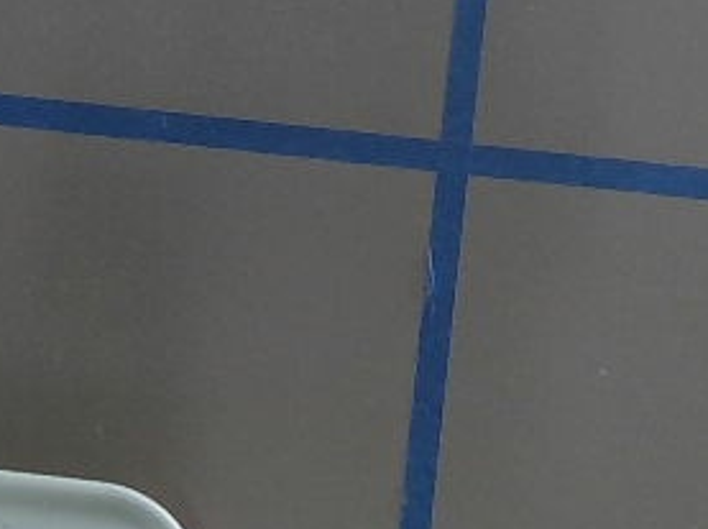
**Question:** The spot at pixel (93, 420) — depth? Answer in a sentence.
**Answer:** The spot at pixel (93, 420) appears at a camera distance of 365 millimeters.

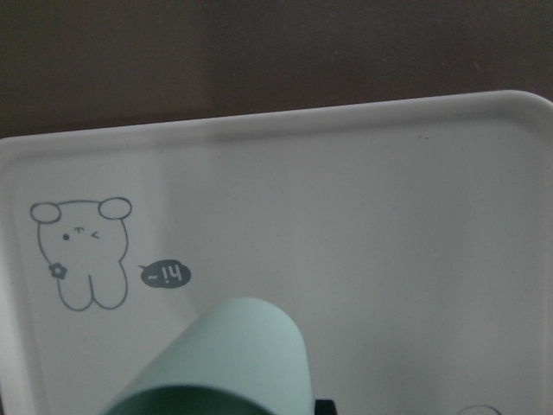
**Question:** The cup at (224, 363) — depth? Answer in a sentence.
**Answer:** The cup at (224, 363) appears at a camera distance of 124 millimeters.

